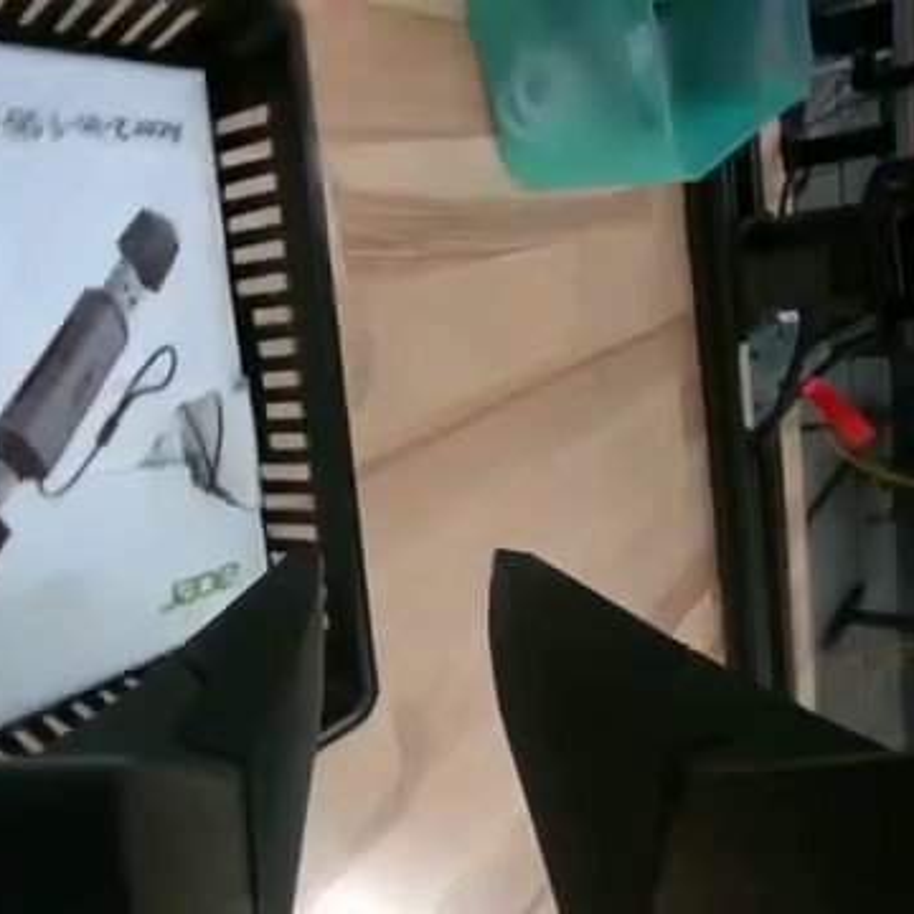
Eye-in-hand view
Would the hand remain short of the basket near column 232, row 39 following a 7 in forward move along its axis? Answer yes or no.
no

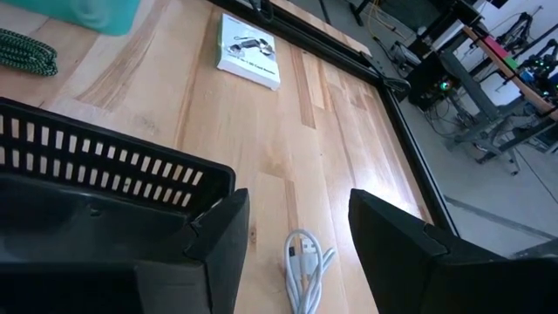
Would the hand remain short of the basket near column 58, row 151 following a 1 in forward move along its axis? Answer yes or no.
yes

